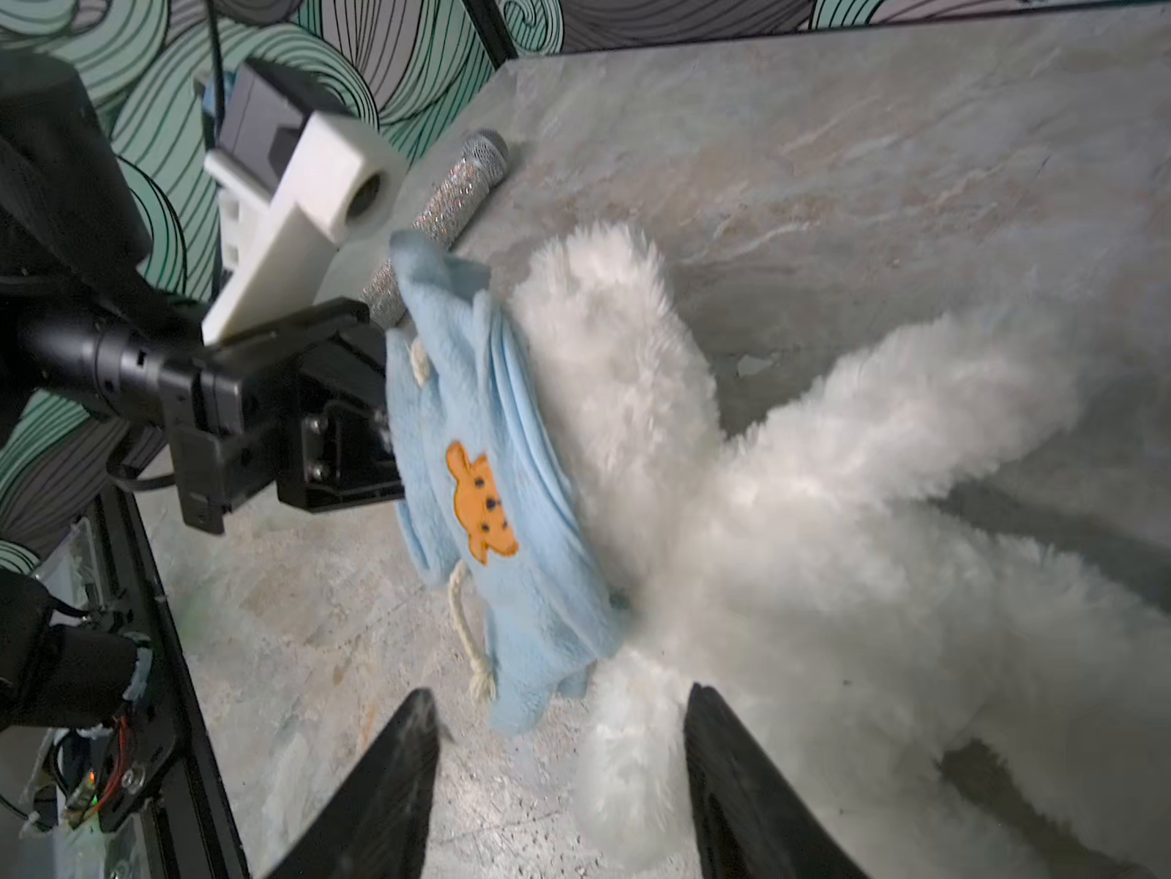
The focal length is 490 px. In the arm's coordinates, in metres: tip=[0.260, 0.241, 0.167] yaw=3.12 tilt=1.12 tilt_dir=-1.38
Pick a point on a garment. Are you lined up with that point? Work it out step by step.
Garment: pixel (487, 517)
Spot straight below the gripper: (651, 745)
Offset right in the image ≈ -0.034 m
Offset up in the image ≈ 0.057 m
Image right, in the arm's axes = (cos(yaw), sin(yaw)) = (cos(3.12), sin(3.12)) = (-1.000, 0.022)
Image up, in the arm's axes = (-sin(yaw), cos(yaw)) = (-0.022, -1.000)
Move = offset right × image right + offset up × image up = -0.034 × (-1.000, 0.022) + 0.057 × (-0.022, -1.000) = (0.033, -0.058) m
Target = tip + move = (0.260, 0.241) + (0.033, -0.058) = (0.293, 0.183) m
Distance to move = √(0.033² + (-0.058)²) = 0.067 m
Lined up (within 0.02 m)? 0.067 ≥ 0.02, so no
